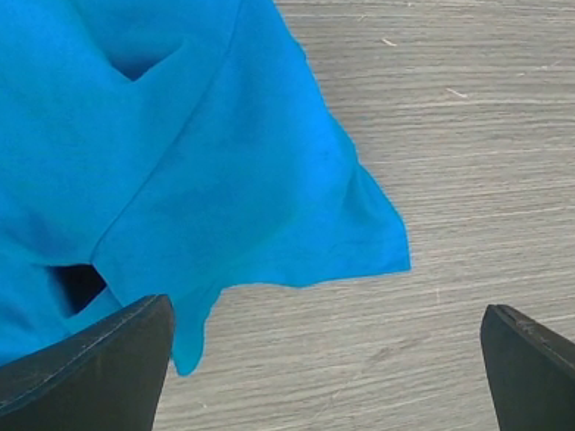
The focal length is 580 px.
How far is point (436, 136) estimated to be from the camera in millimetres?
318

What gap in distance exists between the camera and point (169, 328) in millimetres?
153

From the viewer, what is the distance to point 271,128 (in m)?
0.238

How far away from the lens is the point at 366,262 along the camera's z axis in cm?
30.9

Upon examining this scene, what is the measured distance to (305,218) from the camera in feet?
0.841

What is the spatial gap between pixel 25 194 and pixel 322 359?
0.169 metres

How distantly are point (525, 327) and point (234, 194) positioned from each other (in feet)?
0.484

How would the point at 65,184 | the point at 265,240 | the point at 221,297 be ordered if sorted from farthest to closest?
the point at 221,297 → the point at 265,240 → the point at 65,184

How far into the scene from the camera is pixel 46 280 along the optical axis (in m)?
0.264

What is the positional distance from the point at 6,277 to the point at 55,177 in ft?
0.215

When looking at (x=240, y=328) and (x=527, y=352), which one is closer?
(x=527, y=352)

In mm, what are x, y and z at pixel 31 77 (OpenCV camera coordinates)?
(-86, -47, 204)

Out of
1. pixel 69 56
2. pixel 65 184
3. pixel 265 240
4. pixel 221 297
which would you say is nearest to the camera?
pixel 69 56

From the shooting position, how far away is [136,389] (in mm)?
126

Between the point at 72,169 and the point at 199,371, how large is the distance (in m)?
0.127

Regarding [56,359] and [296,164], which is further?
[296,164]

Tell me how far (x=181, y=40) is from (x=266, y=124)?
45mm

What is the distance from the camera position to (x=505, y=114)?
0.327 m

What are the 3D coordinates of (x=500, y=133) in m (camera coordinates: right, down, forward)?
(0.124, -0.048, 0.327)

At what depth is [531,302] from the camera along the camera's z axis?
33.8 cm

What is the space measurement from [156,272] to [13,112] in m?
0.079

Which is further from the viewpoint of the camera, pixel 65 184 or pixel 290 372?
pixel 290 372

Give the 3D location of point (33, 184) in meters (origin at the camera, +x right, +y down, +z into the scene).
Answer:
(-0.096, -0.011, 0.228)
